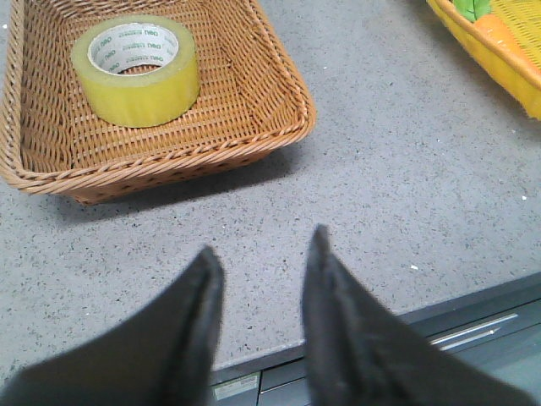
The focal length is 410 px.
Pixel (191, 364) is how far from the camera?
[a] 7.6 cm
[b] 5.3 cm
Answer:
a
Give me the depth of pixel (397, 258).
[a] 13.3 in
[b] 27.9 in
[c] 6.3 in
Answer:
a
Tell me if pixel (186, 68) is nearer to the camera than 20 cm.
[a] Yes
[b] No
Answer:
b
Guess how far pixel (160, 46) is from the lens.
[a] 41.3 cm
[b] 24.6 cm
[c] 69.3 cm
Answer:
a
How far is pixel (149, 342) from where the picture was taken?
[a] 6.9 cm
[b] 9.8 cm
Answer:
a
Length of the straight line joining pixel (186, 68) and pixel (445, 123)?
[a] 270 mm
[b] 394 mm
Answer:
a
